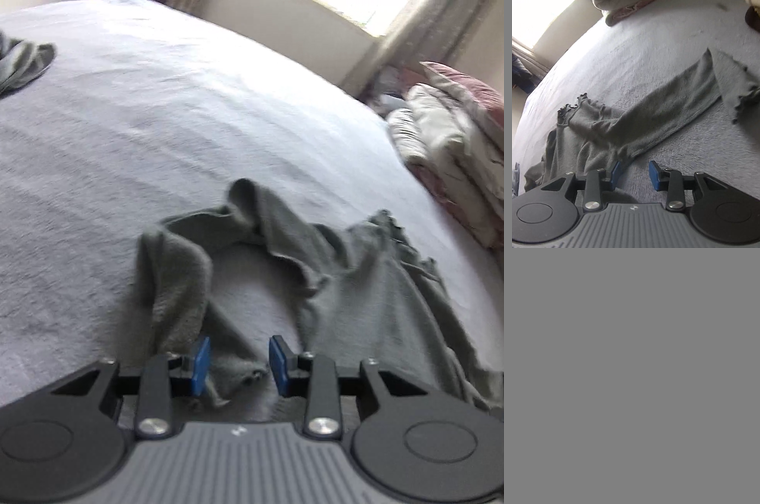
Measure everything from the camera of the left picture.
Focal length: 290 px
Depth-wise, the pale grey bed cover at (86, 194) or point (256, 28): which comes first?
The pale grey bed cover at (86, 194) is closer.
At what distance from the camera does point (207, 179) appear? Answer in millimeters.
Point (207, 179) sits about 270 millimeters away.
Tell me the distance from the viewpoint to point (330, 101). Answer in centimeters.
Somewhere near 84.4 centimeters.
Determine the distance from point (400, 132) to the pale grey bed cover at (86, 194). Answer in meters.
Looks like 1.090 meters.
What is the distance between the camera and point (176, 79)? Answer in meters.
I'd say 0.408 meters.
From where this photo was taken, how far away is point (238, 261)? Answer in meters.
It's roughly 0.224 meters from the lens.
